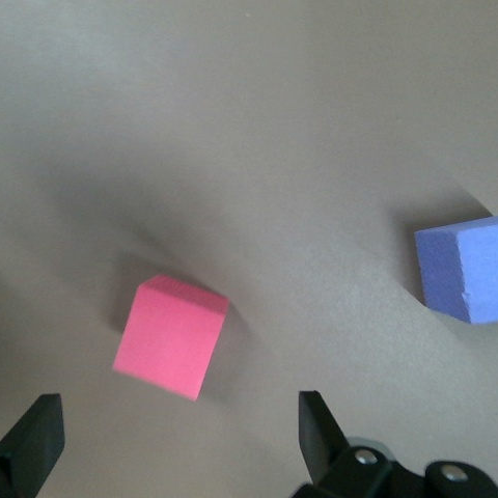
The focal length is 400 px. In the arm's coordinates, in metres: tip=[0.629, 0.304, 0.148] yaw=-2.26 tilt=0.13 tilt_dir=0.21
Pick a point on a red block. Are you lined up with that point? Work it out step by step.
Red block: pixel (171, 336)
Spot straight below the gripper: (203, 338)
Gap right in the picture ≈ -0.021 m
Gap up in the picture ≈ 0.001 m
Picture right, in the arm's axes = (cos(yaw), sin(yaw)) = (cos(-2.26), sin(-2.26)) = (-0.636, -0.772)
Picture up, in the arm's axes = (-sin(yaw), cos(yaw)) = (0.772, -0.636)
Move = gap right × picture right + gap up × picture up = -0.021 × (-0.636, -0.772) + 0.001 × (0.772, -0.636) = (0.014, 0.016) m
Target = tip + move = (0.629, 0.304) + (0.014, 0.016) = (0.643, 0.320) m
Length of the move = √(0.014² + 0.016²) = 0.021 m
Lined up (within 0.02 m)? 0.021 ≥ 0.02, so no
